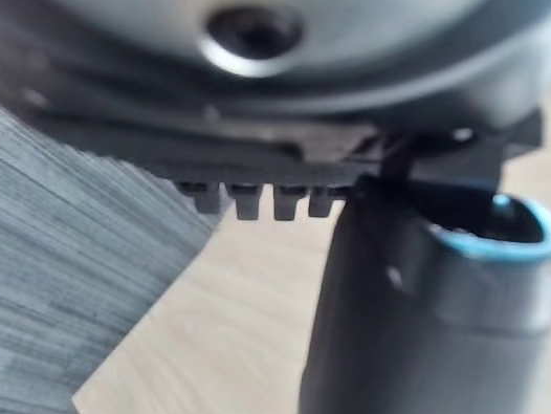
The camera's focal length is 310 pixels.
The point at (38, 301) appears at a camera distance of 0.550 meters.
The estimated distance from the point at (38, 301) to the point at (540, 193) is 0.819 meters.
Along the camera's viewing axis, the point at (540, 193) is 0.433 meters out.
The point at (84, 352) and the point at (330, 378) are 0.724 meters apart.
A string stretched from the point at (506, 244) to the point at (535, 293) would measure 0.008 meters.
